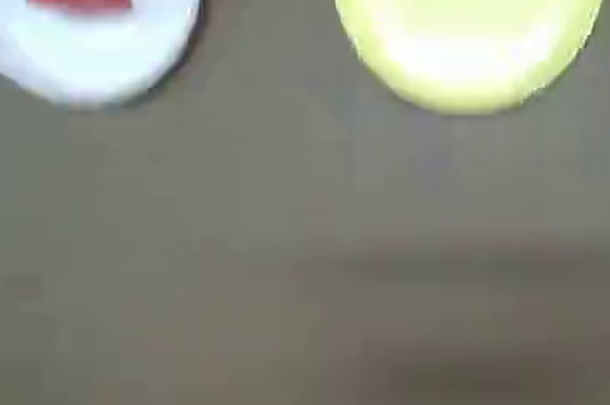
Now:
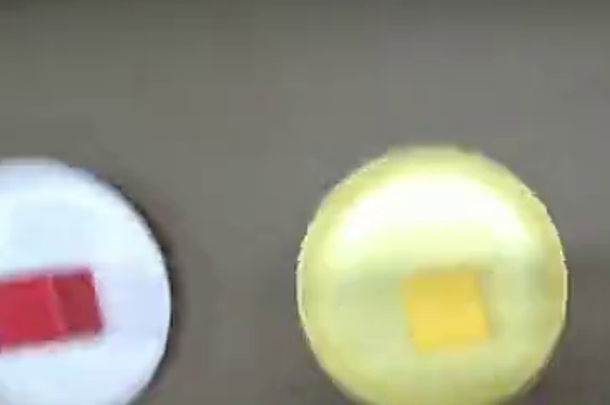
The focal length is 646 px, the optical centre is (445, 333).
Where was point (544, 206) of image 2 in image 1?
out of view
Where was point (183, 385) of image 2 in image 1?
[213, 65]
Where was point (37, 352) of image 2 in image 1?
[66, 17]
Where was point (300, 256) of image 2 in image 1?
out of view
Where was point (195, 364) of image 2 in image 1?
[225, 41]
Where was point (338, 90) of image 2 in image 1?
out of view
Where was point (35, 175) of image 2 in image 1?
out of view
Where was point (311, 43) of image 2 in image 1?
out of view
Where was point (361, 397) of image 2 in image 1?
[391, 80]
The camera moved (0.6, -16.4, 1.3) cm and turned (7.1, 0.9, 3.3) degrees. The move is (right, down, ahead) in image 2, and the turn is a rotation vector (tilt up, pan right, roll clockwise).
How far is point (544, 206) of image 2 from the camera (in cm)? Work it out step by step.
Match in image 1: out of view, so can't triangulate
Depth ≈ 44.2 cm
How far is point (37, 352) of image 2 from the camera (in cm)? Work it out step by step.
Match in image 1: (66, 17)
Lens distortion: small
Without the rotation = (66, 17) rotated by (-7.1, -0.9, -3.3) degrees = (56, 130)
Shift in y = 130 − 352 = -222 px
Pixels from centre = 130 − 333 = -203 px
Depth = (focal length × move down − pixels from centre × move ahead) ÷ shift = (646 × (-16.4) − (-203) × 1.3) ÷ (-222) = (-10594.4 − (-263.9)) ÷ (-222) = -10330.5 ÷ (-222) = 46.5 cm
